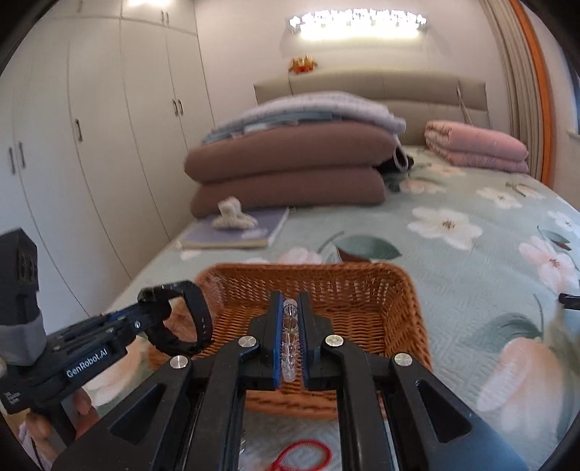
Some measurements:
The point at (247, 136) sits 0.592 meters from the camera.
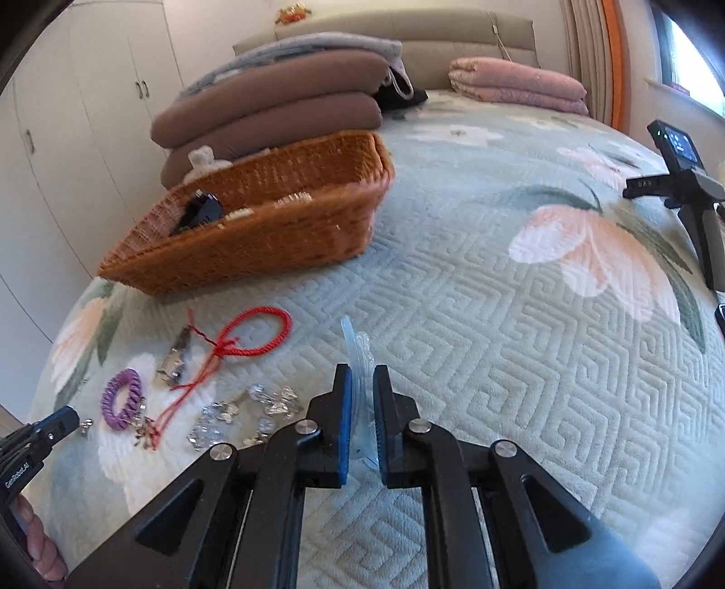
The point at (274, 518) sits 0.044 meters from the camera.
